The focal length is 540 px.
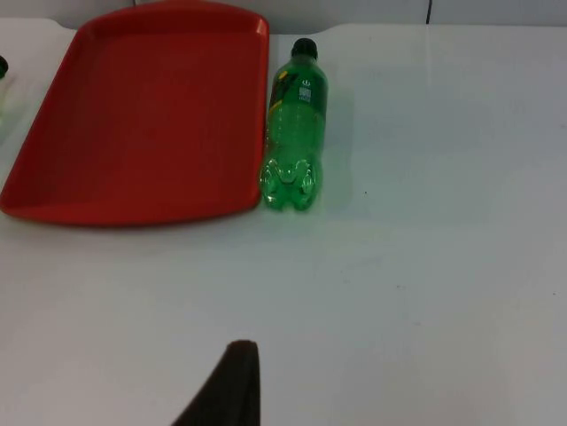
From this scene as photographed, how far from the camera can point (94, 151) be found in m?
0.58

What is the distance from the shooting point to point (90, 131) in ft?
1.99

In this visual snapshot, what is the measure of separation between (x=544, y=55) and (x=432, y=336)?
422mm

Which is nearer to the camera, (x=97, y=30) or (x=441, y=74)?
(x=441, y=74)

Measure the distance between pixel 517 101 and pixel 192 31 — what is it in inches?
16.50

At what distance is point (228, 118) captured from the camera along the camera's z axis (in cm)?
60.9

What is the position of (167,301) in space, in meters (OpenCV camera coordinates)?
(-0.097, 0.062, 0.458)

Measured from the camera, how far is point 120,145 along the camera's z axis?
0.59 meters

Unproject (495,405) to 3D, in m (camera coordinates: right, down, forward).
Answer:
(0.151, 0.125, 0.387)

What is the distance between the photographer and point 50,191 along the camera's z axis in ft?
1.80

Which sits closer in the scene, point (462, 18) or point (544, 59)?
point (544, 59)

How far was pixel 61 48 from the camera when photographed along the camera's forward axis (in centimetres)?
72.3

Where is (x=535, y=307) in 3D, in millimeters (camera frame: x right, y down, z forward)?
(202, 63, 436)

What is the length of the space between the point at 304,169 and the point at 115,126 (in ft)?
0.82

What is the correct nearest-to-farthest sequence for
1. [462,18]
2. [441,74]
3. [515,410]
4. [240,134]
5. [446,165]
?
1. [515,410]
2. [446,165]
3. [240,134]
4. [441,74]
5. [462,18]

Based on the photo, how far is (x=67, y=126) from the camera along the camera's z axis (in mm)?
614

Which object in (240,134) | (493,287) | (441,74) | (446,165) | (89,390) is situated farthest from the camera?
(441,74)

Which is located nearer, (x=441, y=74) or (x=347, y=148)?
(x=347, y=148)

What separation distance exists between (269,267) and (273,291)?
0.083 feet

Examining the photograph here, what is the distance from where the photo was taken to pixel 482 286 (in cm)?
45.1

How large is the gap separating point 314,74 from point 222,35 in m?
0.22

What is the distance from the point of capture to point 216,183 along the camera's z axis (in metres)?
0.54

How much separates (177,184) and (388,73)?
29.1 centimetres
